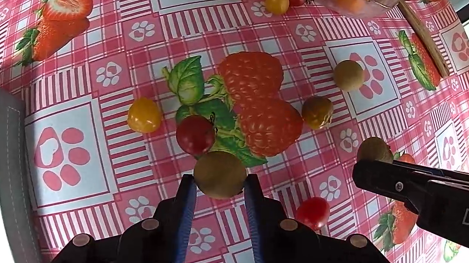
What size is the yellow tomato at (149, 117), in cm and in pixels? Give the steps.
Physical size ~ 2.0 cm
Edges: (128, 110), (161, 121)
Size in pixels = sqrt((161 - 128)**2 + (121 - 110)**2) = 35 px
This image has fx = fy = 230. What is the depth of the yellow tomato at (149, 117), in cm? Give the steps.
Distance from the camera = focal length * physical size / size in pixels = 230 * 2.0 / 35 = 13.1 cm
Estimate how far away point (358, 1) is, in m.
0.140
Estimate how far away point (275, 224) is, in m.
0.081
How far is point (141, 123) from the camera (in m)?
0.126
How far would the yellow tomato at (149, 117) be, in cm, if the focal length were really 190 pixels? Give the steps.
Distance from the camera = focal length * physical size / size in pixels = 190 * 2.0 / 35 = 10.9 cm
